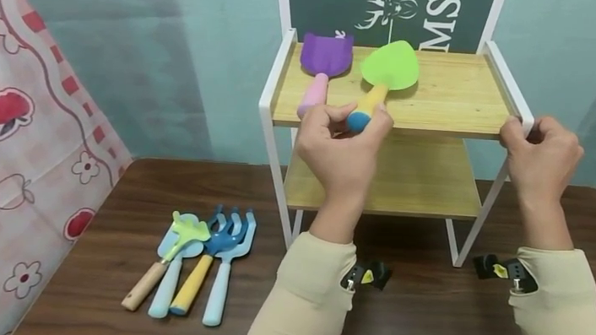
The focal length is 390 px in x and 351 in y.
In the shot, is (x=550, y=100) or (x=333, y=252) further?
(x=550, y=100)

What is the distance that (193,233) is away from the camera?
694mm

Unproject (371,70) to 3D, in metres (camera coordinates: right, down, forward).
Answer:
(0.089, -0.131, 0.461)

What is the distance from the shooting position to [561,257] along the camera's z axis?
34.4 cm

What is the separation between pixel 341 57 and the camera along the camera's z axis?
51.0 centimetres

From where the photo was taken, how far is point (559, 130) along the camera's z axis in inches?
14.18

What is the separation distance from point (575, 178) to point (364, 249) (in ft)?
1.730

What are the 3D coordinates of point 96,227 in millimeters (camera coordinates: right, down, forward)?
(-347, 116, 742)

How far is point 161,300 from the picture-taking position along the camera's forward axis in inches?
23.92

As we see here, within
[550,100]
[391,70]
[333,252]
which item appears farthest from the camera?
[550,100]

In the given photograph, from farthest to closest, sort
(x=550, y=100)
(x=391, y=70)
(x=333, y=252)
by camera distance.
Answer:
(x=550, y=100) → (x=391, y=70) → (x=333, y=252)

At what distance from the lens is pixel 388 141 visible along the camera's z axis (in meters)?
0.636

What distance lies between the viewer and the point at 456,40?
58.1cm

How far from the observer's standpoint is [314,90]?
44.5 cm

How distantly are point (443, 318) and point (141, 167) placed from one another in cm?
66.1

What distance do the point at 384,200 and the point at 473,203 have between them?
5.22 inches

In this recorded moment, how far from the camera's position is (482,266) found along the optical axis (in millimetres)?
411

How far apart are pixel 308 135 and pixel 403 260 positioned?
40.4 centimetres

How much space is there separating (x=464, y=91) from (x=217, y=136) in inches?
19.94

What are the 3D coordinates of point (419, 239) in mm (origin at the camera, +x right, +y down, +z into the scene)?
(218, 144, 681)

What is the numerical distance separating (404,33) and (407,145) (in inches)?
7.82
